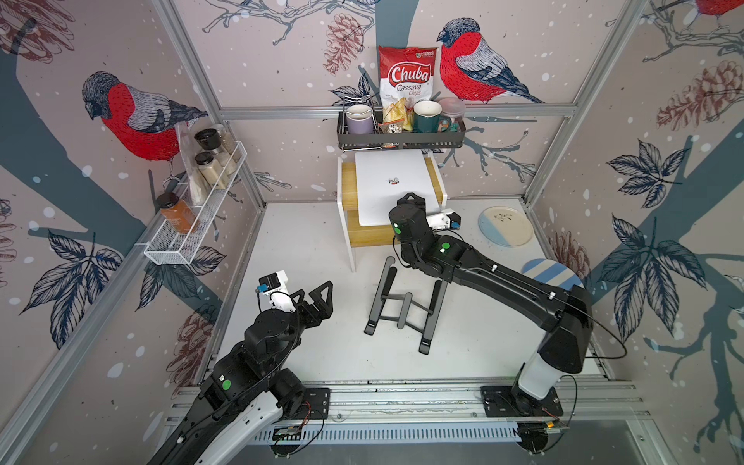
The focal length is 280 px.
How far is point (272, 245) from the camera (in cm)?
108.7
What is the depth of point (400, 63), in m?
0.784
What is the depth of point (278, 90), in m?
0.913
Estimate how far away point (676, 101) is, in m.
0.647
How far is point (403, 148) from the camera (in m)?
0.889
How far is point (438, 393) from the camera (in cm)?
76.9
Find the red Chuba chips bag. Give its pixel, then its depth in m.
(409, 73), 0.797 m
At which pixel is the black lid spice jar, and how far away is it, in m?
(210, 139), 0.791 m
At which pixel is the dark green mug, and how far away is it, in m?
(427, 115), 0.812 m
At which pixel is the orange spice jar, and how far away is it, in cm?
(174, 210), 66.4 cm
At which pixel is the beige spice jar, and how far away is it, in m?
(210, 169), 0.772 m
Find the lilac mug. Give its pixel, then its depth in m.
(359, 117), 0.822 m
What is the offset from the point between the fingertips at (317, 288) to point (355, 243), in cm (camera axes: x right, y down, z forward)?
7.3, -9.5, 20.4
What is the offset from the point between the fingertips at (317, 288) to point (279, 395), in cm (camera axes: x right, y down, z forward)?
-7.5, 22.9, -5.2
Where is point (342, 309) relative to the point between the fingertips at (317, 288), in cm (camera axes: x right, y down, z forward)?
3.0, 12.1, 22.4
